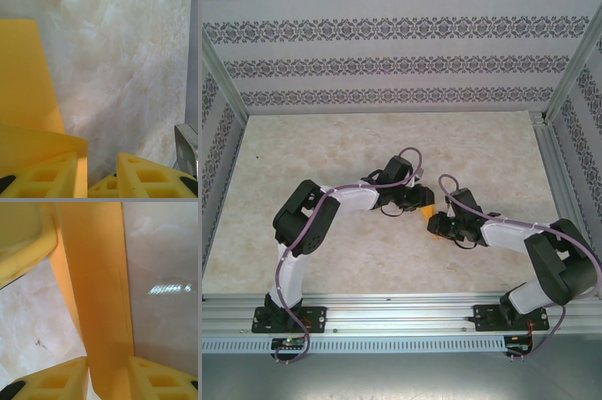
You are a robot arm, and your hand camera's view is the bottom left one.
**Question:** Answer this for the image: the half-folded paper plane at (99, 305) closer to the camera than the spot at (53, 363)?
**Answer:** Yes.

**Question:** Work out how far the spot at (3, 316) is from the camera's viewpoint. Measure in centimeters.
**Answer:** Approx. 17.5 centimeters.

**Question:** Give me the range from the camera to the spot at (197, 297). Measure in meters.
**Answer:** Approx. 0.070 meters.

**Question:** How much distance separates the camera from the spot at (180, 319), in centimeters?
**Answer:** Approx. 7.5 centimeters.

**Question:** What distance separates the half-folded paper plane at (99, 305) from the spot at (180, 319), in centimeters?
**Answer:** Approx. 4.0 centimeters.

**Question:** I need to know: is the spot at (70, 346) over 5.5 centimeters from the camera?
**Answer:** Yes.

